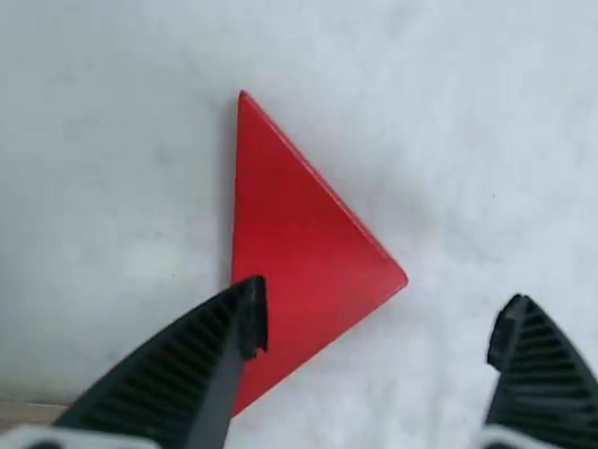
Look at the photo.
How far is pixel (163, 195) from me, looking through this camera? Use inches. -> 5.9
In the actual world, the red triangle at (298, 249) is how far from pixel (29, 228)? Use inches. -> 3.3
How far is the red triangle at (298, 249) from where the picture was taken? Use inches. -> 5.6
